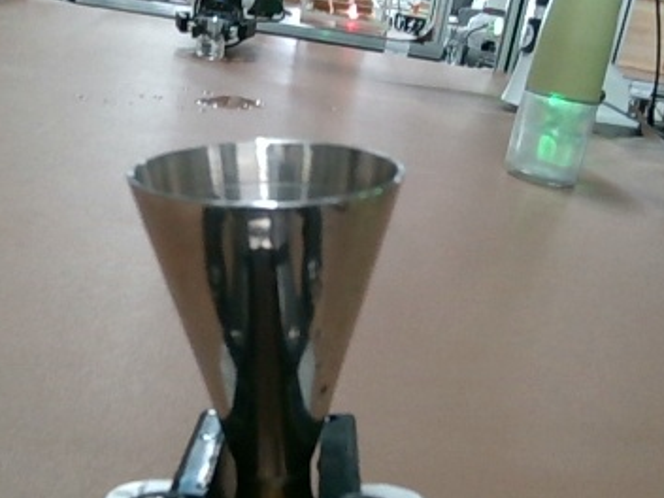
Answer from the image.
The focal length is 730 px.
From the viewpoint of this photo, the spot at (34, 478) is 22 cm away.
Seen from the camera, the spot at (344, 395) lies at a depth of 29 cm.
The vector from the spot at (34, 478) to the shiny metal cone cup located at (263, 312) has a length of 14 cm.
The camera sees the spot at (366, 440) at a depth of 26 cm.
Of the shiny metal cone cup located at (263, 312) and the spot at (427, 366), the one in front from the camera's view is the shiny metal cone cup located at (263, 312).
The range from the camera to the spot at (627, 440) is 29 cm.
